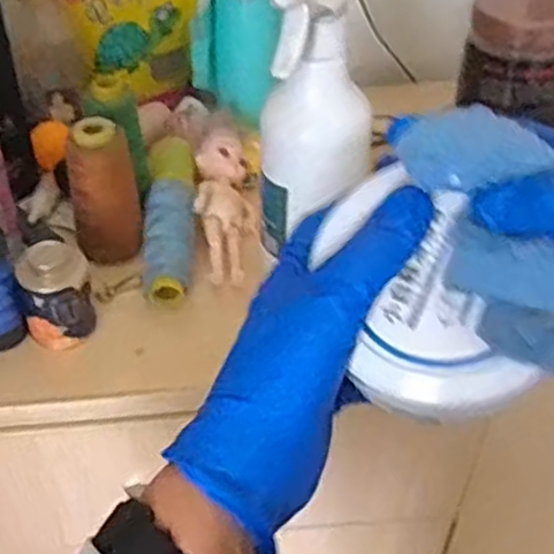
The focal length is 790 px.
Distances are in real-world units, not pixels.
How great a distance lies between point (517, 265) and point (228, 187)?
35.0cm

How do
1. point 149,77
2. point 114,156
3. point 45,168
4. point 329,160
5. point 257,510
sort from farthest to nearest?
point 149,77
point 45,168
point 114,156
point 329,160
point 257,510

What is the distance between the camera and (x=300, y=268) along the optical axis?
33.5cm

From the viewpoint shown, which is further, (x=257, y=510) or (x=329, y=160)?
(x=329, y=160)

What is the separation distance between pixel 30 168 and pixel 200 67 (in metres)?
0.17

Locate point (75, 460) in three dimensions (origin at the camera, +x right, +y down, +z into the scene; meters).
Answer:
(-0.137, 0.125, 0.526)

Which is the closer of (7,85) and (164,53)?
(7,85)

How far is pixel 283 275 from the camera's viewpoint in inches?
13.38

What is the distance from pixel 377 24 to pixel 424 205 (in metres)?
0.46

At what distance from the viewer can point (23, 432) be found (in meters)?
0.51

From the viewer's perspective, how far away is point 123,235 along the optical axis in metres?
0.56

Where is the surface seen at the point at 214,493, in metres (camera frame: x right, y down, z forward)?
(-0.022, 0.076, 0.276)

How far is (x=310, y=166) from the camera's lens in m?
0.48

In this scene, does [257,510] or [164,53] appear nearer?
[257,510]

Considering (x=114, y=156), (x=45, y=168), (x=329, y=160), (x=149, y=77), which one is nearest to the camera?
(x=329, y=160)

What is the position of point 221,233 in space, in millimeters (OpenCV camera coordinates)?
(-42, -33, 588)

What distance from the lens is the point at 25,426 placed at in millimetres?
502

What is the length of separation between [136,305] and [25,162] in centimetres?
16.8

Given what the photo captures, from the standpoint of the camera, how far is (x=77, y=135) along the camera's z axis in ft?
1.72

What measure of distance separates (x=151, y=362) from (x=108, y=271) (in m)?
0.09

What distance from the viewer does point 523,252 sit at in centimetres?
29.7

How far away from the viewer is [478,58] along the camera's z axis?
1.904 feet

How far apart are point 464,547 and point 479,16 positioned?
29.48 inches
